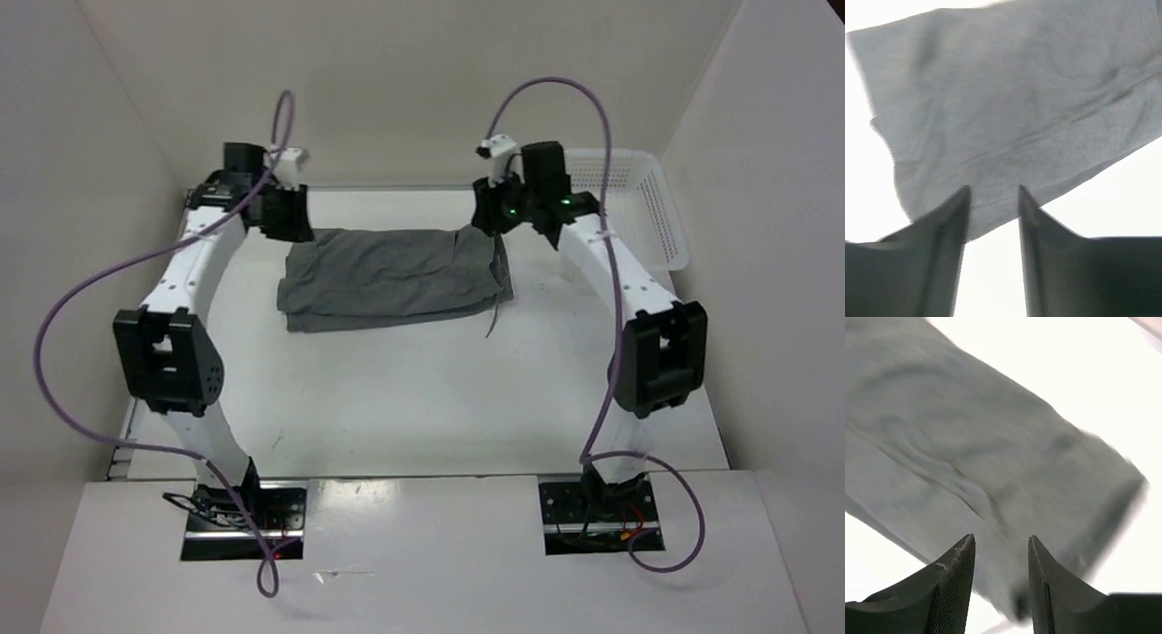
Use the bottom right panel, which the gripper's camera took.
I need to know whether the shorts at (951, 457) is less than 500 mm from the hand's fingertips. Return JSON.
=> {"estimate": true}
